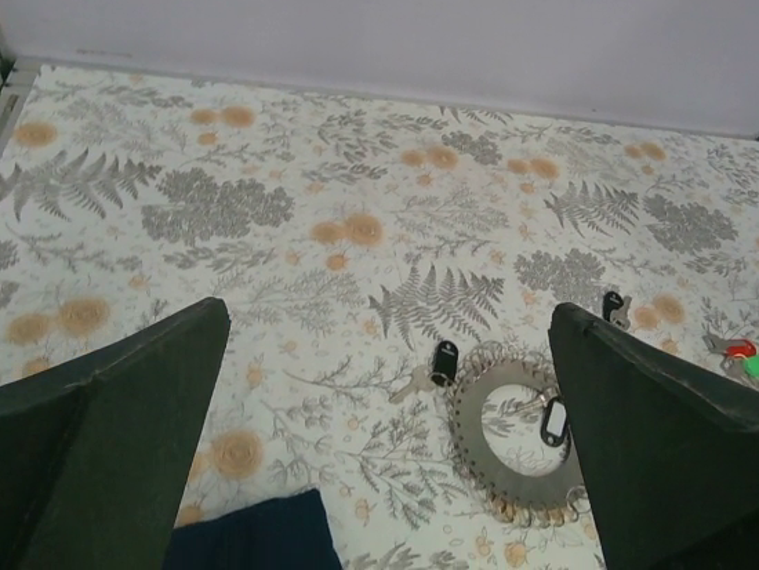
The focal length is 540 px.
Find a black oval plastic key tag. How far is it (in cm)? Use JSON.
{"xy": [445, 356], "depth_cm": 51.0}
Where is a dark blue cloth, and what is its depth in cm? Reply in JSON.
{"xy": [279, 534], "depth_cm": 36.4}
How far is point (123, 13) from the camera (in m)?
0.626
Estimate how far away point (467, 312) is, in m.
0.554
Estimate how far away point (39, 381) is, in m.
0.089
